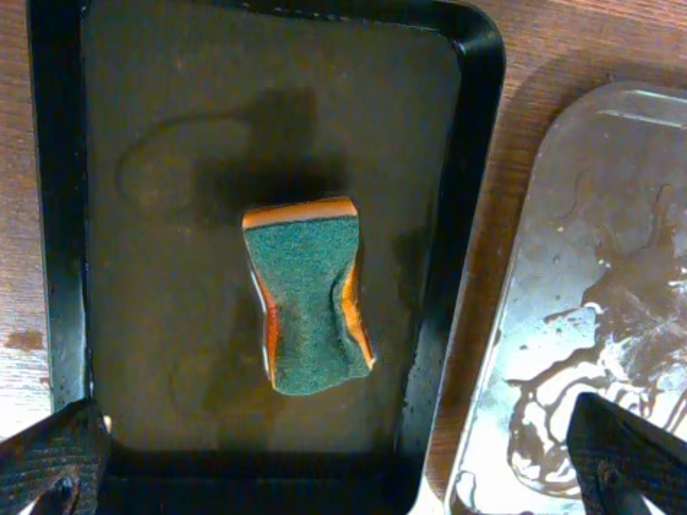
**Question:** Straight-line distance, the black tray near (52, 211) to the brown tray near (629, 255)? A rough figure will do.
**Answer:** 311 mm

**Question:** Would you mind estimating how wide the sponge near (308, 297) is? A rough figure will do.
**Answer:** 48 mm

